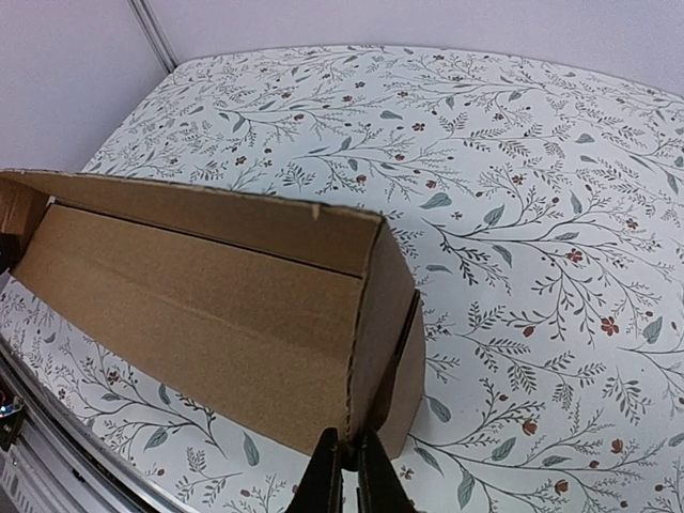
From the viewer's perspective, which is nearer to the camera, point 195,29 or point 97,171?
point 97,171

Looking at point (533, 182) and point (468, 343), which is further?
point (533, 182)

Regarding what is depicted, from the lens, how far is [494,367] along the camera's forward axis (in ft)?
0.867

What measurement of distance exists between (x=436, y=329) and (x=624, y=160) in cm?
32.4

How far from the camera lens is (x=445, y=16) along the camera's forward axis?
491 millimetres

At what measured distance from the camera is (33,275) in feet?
0.569

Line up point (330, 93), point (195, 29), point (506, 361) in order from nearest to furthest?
1. point (506, 361)
2. point (330, 93)
3. point (195, 29)

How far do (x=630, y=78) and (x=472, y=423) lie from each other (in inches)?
23.34

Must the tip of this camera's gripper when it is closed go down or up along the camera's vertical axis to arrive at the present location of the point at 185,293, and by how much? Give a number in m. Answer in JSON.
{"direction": "up", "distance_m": 0.036}

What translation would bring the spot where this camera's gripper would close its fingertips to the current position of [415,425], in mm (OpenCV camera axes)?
(53, 78, 160)

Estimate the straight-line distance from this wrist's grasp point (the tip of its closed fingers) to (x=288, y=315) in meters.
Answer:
0.055

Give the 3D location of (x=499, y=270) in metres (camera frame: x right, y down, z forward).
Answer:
(0.141, 0.015, 0.308)

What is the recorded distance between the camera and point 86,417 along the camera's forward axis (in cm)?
30.0

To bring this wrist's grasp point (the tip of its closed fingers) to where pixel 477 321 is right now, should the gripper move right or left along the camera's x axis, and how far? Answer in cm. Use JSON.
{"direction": "right", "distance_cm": 11.1}

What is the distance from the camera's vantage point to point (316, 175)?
41.7 centimetres

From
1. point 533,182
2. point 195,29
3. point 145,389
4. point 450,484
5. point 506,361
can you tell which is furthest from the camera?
point 195,29

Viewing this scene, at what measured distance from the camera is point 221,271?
14.4 cm

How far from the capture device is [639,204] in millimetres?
309

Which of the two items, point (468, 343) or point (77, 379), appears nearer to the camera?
point (468, 343)

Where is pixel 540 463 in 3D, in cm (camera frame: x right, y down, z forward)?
(14.8, 15.7, 21.5)

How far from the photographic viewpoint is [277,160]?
44.5 centimetres

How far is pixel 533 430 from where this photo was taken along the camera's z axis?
0.754ft

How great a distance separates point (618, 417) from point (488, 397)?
4.59 inches

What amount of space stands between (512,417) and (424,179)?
25.4 centimetres

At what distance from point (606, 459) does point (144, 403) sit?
41.2 centimetres

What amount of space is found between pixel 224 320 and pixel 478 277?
238 mm

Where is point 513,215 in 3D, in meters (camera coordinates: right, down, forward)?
(0.169, -0.039, 0.336)
